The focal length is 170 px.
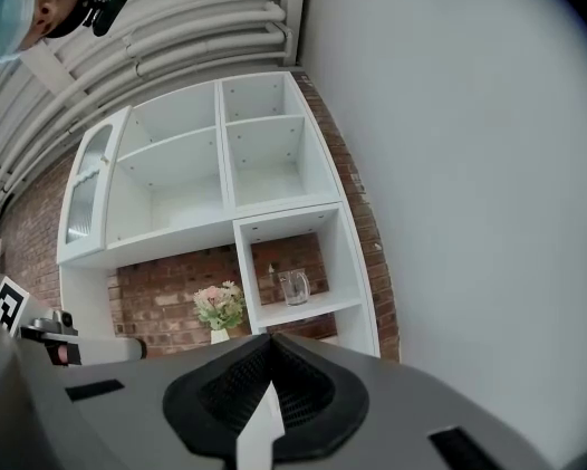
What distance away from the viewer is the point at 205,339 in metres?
0.57

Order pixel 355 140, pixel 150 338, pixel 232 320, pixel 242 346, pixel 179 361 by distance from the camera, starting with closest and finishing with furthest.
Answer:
1. pixel 179 361
2. pixel 242 346
3. pixel 232 320
4. pixel 150 338
5. pixel 355 140

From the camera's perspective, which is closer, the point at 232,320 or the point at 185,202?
the point at 232,320

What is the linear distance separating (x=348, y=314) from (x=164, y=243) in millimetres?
599

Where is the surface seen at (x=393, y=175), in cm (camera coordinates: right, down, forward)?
(40.9, -24.4, 63.9)

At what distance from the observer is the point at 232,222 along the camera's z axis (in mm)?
394

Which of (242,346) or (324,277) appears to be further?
(324,277)

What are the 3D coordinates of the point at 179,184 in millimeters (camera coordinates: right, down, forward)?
(-509, -239, 649)

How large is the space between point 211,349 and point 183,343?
29.53 inches

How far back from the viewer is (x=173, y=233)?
37.2cm

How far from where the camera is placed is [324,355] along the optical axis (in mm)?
73

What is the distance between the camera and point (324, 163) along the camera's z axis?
0.47 metres

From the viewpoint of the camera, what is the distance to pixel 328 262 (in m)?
0.58

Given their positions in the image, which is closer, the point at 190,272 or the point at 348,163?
the point at 190,272

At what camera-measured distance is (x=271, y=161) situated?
0.70 metres

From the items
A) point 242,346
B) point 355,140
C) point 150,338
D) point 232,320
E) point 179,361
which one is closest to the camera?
point 179,361

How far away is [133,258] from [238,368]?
692 mm

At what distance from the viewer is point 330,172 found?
18.30 inches

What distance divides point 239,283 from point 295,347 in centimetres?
61.8

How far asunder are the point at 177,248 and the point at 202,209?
0.21 metres

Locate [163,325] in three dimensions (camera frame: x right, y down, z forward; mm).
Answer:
(-565, 394, 546)

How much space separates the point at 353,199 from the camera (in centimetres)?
82.8

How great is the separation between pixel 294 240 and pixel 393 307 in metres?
0.57
